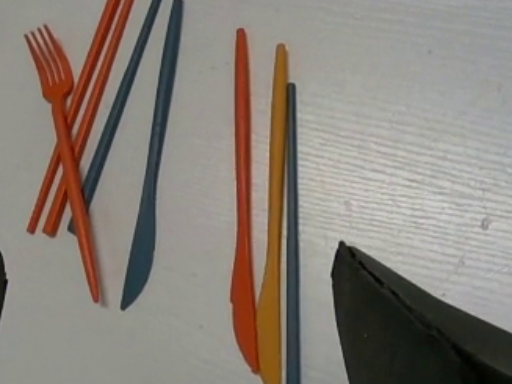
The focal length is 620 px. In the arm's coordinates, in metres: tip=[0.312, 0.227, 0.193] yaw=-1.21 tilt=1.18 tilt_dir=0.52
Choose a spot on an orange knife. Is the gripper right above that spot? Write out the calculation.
Orange knife: pixel (273, 231)
Going straight down, the gripper lands at: (308, 312)
Error right in the image ≈ -0.016 m
Error up in the image ≈ 0.042 m
Image right, in the arm's axes = (cos(yaw), sin(yaw)) = (cos(-1.21), sin(-1.21)) = (0.353, -0.936)
Image up, in the arm's axes = (-sin(yaw), cos(yaw)) = (0.936, 0.353)
Move = error right × image right + error up × image up = -0.016 × (0.353, -0.936) + 0.042 × (0.936, 0.353) = (0.034, 0.030) m
Target = tip + move = (0.312, 0.227) + (0.034, 0.030) = (0.346, 0.257) m
Length of the move = √(0.034² + 0.030²) = 0.045 m
Lined up (within 0.02 m)? 0.045 ≥ 0.02, so no
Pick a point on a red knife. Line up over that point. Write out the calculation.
Red knife: pixel (243, 201)
Going straight down, the gripper lands at: (308, 312)
Error right in the image ≈ -0.032 m
Error up in the image ≈ 0.059 m
Image right, in the arm's axes = (cos(yaw), sin(yaw)) = (cos(-1.21), sin(-1.21)) = (0.353, -0.936)
Image up, in the arm's axes = (-sin(yaw), cos(yaw)) = (0.936, 0.353)
Move = error right × image right + error up × image up = -0.032 × (0.353, -0.936) + 0.059 × (0.936, 0.353) = (0.044, 0.051) m
Target = tip + move = (0.312, 0.227) + (0.044, 0.051) = (0.356, 0.278) m
Length of the move = √(0.044² + 0.051²) = 0.067 m
Already lined up (within 0.02 m)? 0.067 ≥ 0.02, so no
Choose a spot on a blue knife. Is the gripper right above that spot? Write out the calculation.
Blue knife: pixel (154, 152)
Going straight down, the gripper lands at: (308, 312)
Error right in the image ≈ -0.084 m
Error up in the image ≈ 0.093 m
Image right, in the arm's axes = (cos(yaw), sin(yaw)) = (cos(-1.21), sin(-1.21)) = (0.353, -0.936)
Image up, in the arm's axes = (-sin(yaw), cos(yaw)) = (0.936, 0.353)
Move = error right × image right + error up × image up = -0.084 × (0.353, -0.936) + 0.093 × (0.936, 0.353) = (0.057, 0.111) m
Target = tip + move = (0.312, 0.227) + (0.057, 0.111) = (0.369, 0.338) m
Length of the move = √(0.057² + 0.111²) = 0.125 m
Lined up (within 0.02 m)? 0.125 ≥ 0.02, so no
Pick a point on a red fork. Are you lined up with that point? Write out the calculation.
Red fork: pixel (66, 144)
Going straight down, the gripper lands at: (308, 312)
Error right in the image ≈ -0.140 m
Error up in the image ≈ 0.102 m
Image right, in the arm's axes = (cos(yaw), sin(yaw)) = (cos(-1.21), sin(-1.21)) = (0.353, -0.936)
Image up, in the arm's axes = (-sin(yaw), cos(yaw)) = (0.936, 0.353)
Move = error right × image right + error up × image up = -0.140 × (0.353, -0.936) + 0.102 × (0.936, 0.353) = (0.046, 0.167) m
Target = tip + move = (0.312, 0.227) + (0.046, 0.167) = (0.358, 0.394) m
Length of the move = √(0.046² + 0.167²) = 0.173 m
Lined up (within 0.02 m)? 0.173 ≥ 0.02, so no
